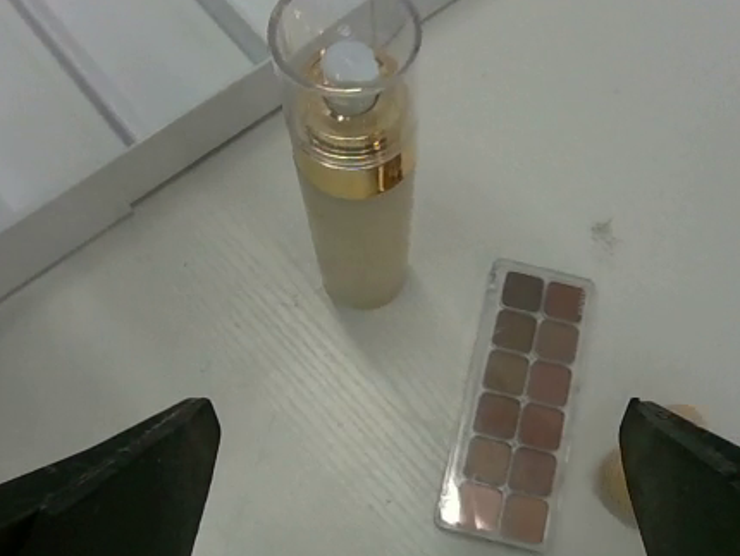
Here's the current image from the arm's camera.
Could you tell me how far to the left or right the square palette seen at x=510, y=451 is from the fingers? 4.3 centimetres to the right
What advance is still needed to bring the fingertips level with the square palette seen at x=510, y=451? ~7.4 centimetres
